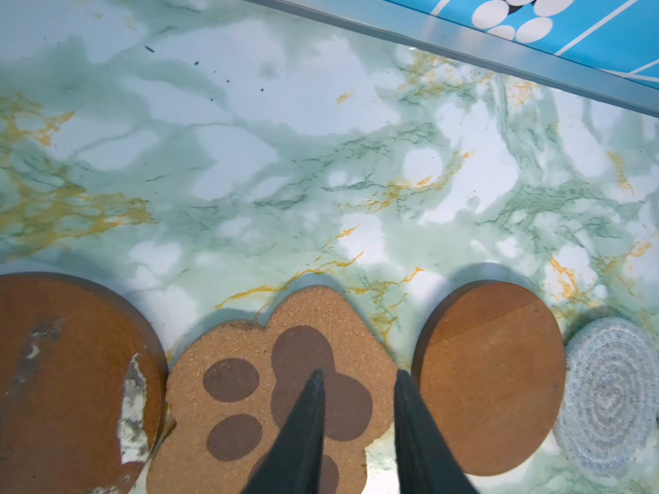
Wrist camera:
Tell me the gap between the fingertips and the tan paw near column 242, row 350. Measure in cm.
7.5 centimetres
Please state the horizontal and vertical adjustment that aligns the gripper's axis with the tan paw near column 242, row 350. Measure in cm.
left: 5.7 centimetres, down: 3.0 centimetres
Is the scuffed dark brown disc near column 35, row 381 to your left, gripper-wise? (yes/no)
yes
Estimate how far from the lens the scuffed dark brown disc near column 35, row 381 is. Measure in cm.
11.8 centimetres
